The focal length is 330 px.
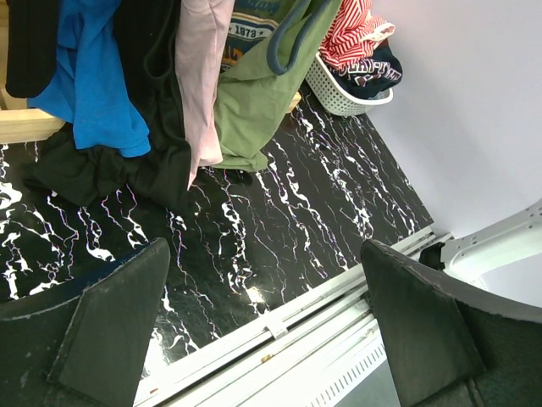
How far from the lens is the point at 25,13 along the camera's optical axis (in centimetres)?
30.1

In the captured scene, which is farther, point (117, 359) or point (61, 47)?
point (61, 47)

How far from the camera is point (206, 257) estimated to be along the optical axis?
0.53 m

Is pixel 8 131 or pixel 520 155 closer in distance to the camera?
pixel 8 131

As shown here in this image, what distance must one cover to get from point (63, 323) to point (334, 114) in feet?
2.86

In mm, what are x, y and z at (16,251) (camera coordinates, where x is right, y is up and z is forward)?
(-318, -56, 406)

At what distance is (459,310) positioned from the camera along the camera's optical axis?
7.6cm

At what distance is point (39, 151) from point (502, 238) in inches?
27.48

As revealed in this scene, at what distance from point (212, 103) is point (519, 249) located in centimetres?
49.8

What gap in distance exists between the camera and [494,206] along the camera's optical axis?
31.23 inches

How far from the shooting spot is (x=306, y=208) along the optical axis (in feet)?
2.23

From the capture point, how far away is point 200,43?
0.40 m

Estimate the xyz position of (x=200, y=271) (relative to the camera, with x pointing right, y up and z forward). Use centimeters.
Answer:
(-11.1, -10.0, 50.9)

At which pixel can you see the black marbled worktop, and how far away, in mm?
(279, 203), 651 mm

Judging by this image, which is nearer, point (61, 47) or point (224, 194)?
point (61, 47)

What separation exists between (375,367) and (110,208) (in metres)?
0.52

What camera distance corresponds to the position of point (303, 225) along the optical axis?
654mm

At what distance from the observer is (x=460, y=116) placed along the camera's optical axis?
2.636 feet
